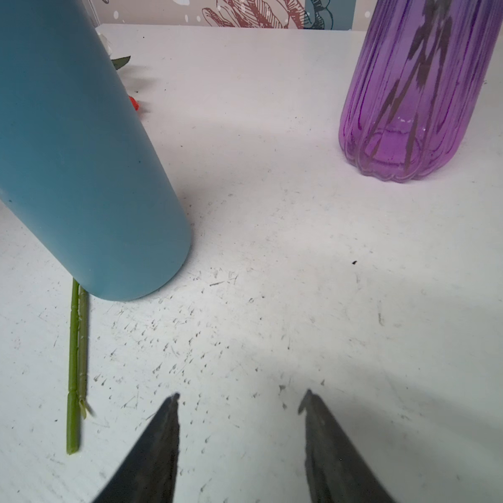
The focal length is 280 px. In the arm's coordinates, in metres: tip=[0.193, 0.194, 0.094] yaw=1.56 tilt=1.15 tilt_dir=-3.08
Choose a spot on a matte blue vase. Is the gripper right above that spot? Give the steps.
Matte blue vase: at (2, 68)
Where the gripper would land: (262, 441)
Gap right in the image ≈ -0.081 m
Gap up in the image ≈ 0.099 m
Image right, in the arm's axes = (cos(yaw), sin(yaw)) = (cos(1.56), sin(1.56)) = (0.011, 1.000)
Image up, in the arm's axes = (-sin(yaw), cos(yaw)) = (-1.000, 0.011)
Move = gap right × image right + gap up × image up = -0.081 × (0.011, 1.000) + 0.099 × (-1.000, 0.011) = (-0.100, -0.080) m
Target = tip + move = (0.193, 0.194) + (-0.100, -0.080) = (0.093, 0.114) m
Distance to move = √((-0.100)² + (-0.080)²) = 0.128 m
Lined up (within 0.02 m)? 0.128 ≥ 0.02, so no
